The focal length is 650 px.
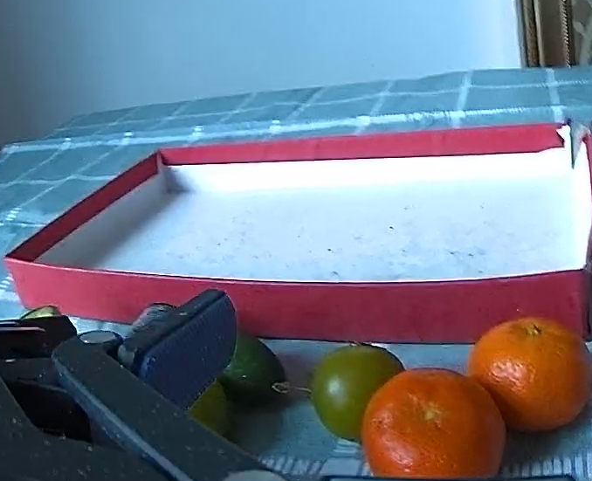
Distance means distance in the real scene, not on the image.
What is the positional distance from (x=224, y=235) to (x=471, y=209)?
0.503 ft

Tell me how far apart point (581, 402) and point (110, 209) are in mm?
342

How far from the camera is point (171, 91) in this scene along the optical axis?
3.314 feet

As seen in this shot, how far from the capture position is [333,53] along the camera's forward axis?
3.165 ft

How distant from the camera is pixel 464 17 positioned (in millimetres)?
923

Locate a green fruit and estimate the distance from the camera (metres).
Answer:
(354, 388), 0.220 metres

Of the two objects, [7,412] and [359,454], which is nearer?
[7,412]

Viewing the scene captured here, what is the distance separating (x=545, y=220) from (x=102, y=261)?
0.27m

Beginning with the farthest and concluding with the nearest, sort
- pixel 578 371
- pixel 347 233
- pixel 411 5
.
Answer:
pixel 411 5, pixel 347 233, pixel 578 371

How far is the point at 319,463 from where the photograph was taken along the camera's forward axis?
0.22 m

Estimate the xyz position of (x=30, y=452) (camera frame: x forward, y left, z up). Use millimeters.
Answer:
(66, 30, -24)

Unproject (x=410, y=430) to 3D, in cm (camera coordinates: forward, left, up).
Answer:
(18.6, -3.2, -5.7)

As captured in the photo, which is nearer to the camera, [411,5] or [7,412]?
[7,412]

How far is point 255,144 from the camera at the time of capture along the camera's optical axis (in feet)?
1.55

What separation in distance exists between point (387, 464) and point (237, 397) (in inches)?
3.32

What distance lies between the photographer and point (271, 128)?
63.7 cm

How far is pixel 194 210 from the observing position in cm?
45.9

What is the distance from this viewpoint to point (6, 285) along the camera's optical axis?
41.1cm
